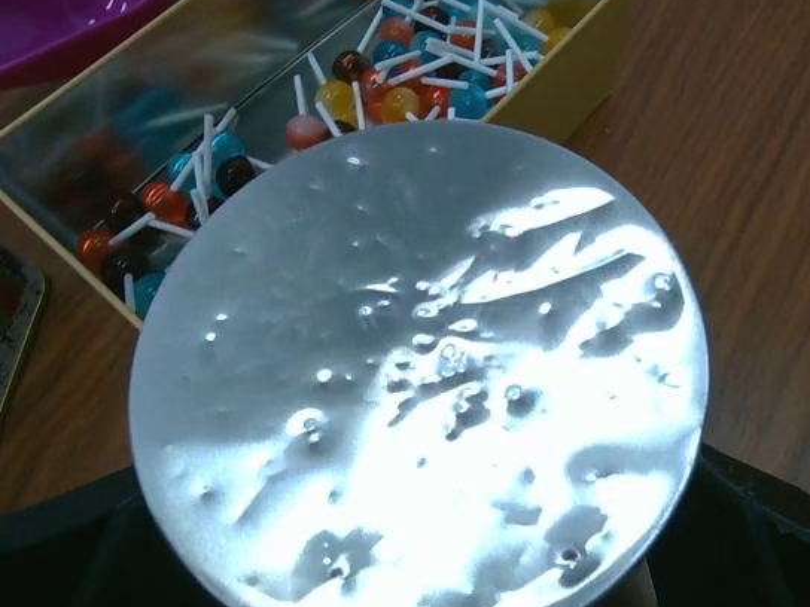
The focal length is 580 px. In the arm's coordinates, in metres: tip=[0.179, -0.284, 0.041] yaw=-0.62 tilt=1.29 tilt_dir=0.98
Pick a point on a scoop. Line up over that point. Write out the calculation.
Scoop: pixel (60, 6)
Where the gripper would land: (453, 426)
Offset right in the image ≈ -0.168 m
Offset up in the image ≈ 0.181 m
Image right, in the arm's axes = (cos(yaw), sin(yaw)) = (cos(-0.62), sin(-0.62)) = (0.814, -0.581)
Image up, in the arm's axes = (-sin(yaw), cos(yaw)) = (0.581, 0.814)
Move = offset right × image right + offset up × image up = -0.168 × (0.814, -0.581) + 0.181 × (0.581, 0.814) = (-0.032, 0.245) m
Target = tip + move = (0.179, -0.284) + (-0.032, 0.245) = (0.147, -0.039) m
Distance to move = √((-0.032)² + 0.245²) = 0.247 m
Lined up already (within 0.02 m)? 0.247 ≥ 0.02, so no
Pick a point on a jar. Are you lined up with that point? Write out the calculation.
Jar: pixel (417, 400)
Where the gripper would land: (453, 426)
Offset right in the image ≈ 0.005 m, after correcting for the viewing angle (in raw pixels, the point is left of the landing spot)
Offset up in the image ≈ -0.017 m, after correcting for the viewing angle (in raw pixels, the point is above the landing spot)
Image right, in the arm's axes = (cos(yaw), sin(yaw)) = (cos(-0.62), sin(-0.62)) = (0.814, -0.581)
Image up, in the arm's axes = (-sin(yaw), cos(yaw)) = (0.581, 0.814)
Move = offset right × image right + offset up × image up = 0.005 × (0.814, -0.581) + (-0.017) × (0.581, 0.814) = (-0.006, -0.017) m
Target = tip + move = (0.179, -0.284) + (-0.006, -0.017) = (0.173, -0.301) m
Distance to move = √((-0.006)² + (-0.017)²) = 0.018 m
Lined up (within 0.02 m)? 0.018 < 0.02, so yes
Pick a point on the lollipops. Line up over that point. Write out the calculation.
Lollipops: pixel (402, 81)
Where the gripper would land: (453, 426)
Offset right in the image ≈ -0.024 m
Offset up in the image ≈ 0.139 m
Image right, in the arm's axes = (cos(yaw), sin(yaw)) = (cos(-0.62), sin(-0.62)) = (0.814, -0.581)
Image up, in the arm's axes = (-sin(yaw), cos(yaw)) = (0.581, 0.814)
Move = offset right × image right + offset up × image up = -0.024 × (0.814, -0.581) + 0.139 × (0.581, 0.814) = (0.061, 0.127) m
Target = tip + move = (0.179, -0.284) + (0.061, 0.127) = (0.240, -0.157) m
Distance to move = √(0.061² + 0.127²) = 0.141 m
Lined up already (within 0.02 m)? 0.141 ≥ 0.02, so no
